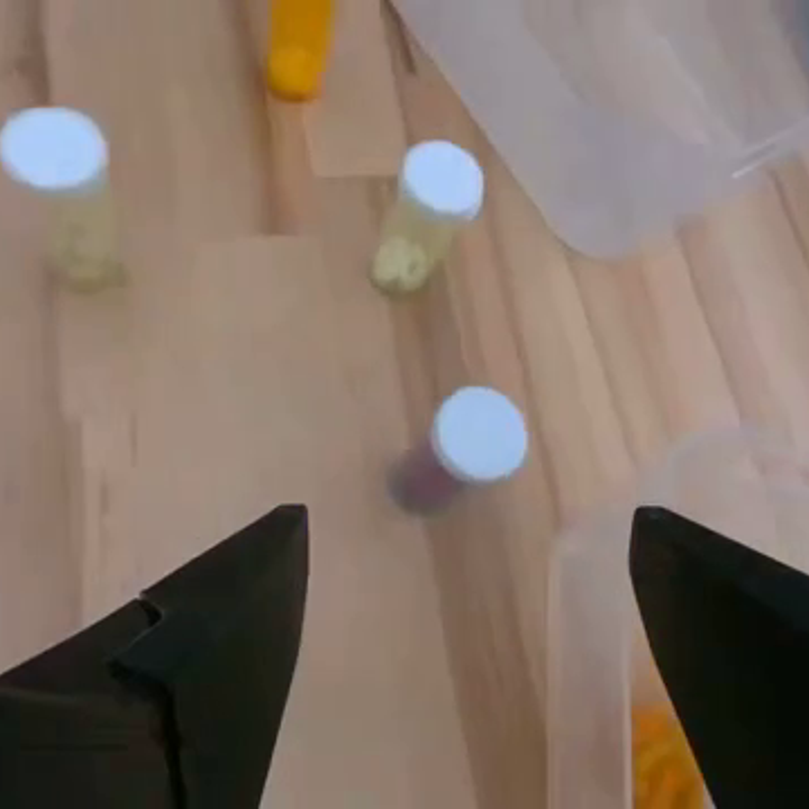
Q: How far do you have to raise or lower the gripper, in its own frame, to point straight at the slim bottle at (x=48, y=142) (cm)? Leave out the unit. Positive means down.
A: -5.4
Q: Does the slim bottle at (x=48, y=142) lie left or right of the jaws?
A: left
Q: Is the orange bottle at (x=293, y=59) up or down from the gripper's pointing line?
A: up
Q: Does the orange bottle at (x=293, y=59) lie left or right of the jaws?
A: left
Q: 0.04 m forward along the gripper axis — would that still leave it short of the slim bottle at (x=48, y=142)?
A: Yes
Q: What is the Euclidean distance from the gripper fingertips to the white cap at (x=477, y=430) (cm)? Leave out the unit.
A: 9.0
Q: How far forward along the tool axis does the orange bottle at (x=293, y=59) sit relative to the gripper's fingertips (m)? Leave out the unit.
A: 0.211
